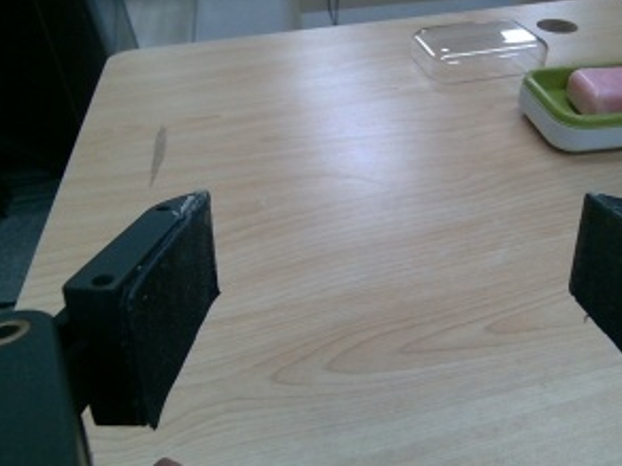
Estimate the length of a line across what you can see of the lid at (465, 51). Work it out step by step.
True size ≈ 13.3 cm
Edges: (414, 57), (543, 43)
Size in pixels = √((543 − 414)² + (57 − 43)²) = 130 px
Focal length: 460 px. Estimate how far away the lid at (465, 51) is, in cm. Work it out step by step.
Distance from the camera = focal length × true size / size in pixels = 460 × 13.3 / 130 = 47.1 cm
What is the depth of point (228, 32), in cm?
242.1
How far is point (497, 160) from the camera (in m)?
0.369
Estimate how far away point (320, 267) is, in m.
0.292
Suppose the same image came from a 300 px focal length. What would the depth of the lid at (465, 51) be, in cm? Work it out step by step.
Distance from the camera = focal length × true size / size in pixels = 300 × 13.3 / 130 = 30.7 cm
